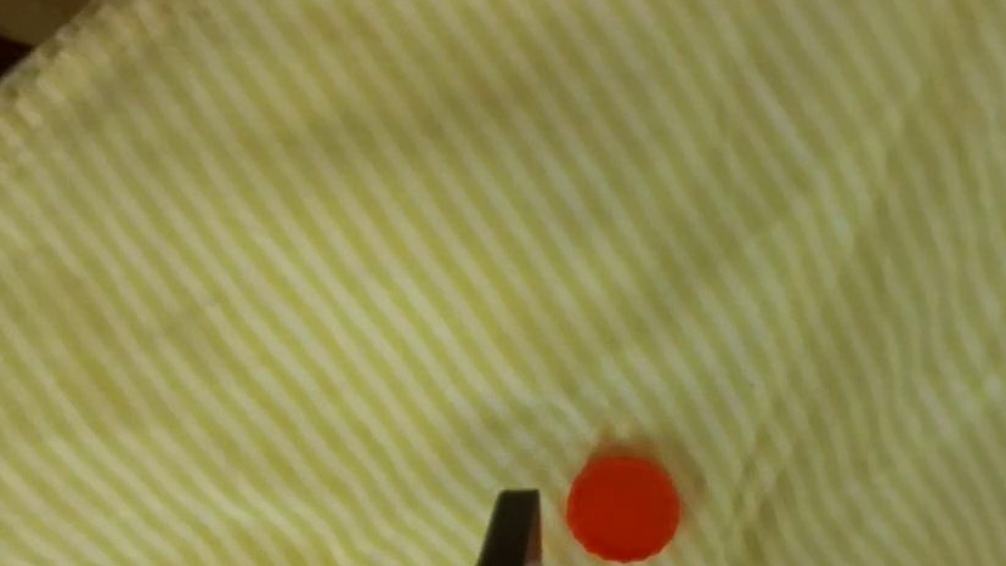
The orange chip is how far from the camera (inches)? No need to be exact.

10 inches.

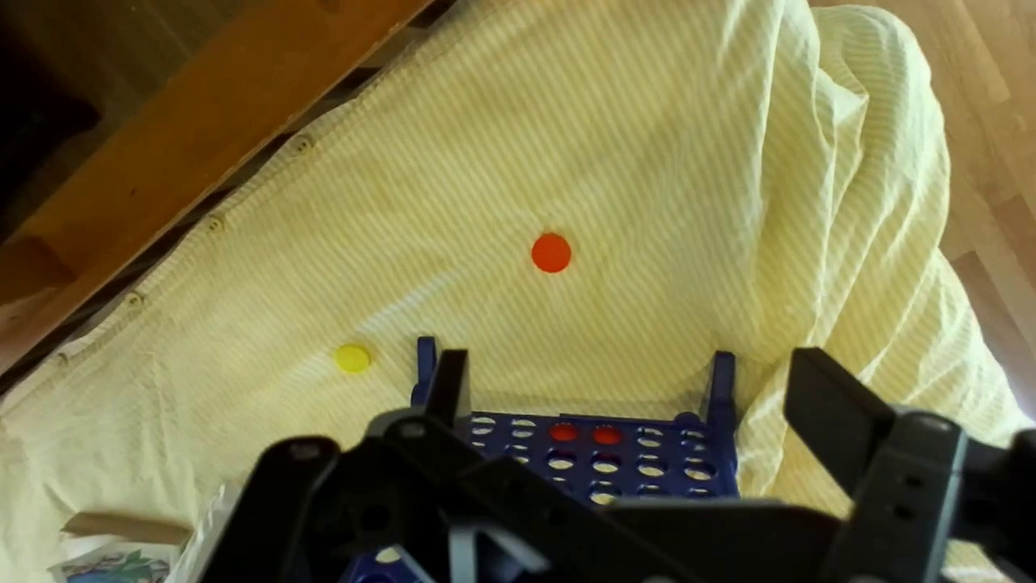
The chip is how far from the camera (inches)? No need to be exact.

19 inches.

